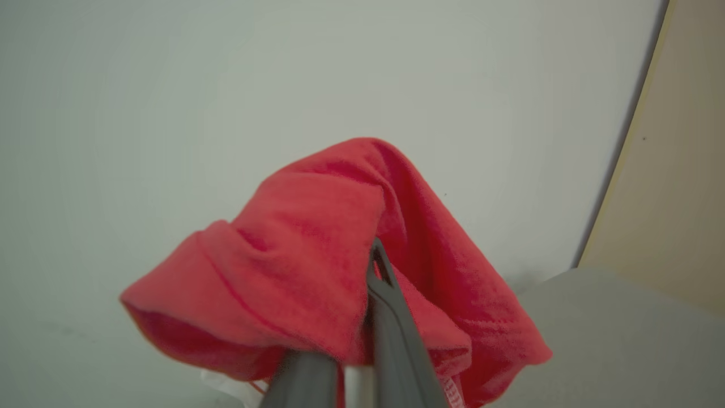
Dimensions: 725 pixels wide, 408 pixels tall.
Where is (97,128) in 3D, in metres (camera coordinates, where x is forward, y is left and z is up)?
(0.222, 0.221, 0.080)

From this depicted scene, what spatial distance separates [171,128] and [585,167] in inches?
30.25

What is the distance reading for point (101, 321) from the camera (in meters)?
0.271

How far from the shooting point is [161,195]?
0.855 feet

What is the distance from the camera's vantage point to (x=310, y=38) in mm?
273

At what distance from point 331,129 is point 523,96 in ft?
1.098

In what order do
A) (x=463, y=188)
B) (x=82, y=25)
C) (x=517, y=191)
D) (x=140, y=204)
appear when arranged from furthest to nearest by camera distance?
(x=517, y=191) → (x=463, y=188) → (x=140, y=204) → (x=82, y=25)

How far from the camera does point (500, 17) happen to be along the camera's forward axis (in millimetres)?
364

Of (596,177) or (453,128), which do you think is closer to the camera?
(453,128)

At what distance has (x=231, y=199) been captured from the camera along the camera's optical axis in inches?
11.48

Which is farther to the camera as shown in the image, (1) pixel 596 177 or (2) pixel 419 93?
(1) pixel 596 177

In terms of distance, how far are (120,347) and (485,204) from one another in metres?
0.546

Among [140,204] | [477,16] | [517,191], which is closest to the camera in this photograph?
[140,204]

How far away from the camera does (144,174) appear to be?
9.80 inches

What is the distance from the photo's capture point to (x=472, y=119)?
0.406 meters

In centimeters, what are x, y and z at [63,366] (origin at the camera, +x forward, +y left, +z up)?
(26.6, 30.9, -14.7)

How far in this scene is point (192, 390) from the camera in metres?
0.348

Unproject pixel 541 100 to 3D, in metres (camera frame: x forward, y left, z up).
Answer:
(0.459, -0.304, 0.211)

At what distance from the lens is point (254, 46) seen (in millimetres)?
254

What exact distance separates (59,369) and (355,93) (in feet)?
1.416

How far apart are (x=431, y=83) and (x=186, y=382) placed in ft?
1.617

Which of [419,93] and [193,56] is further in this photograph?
[419,93]
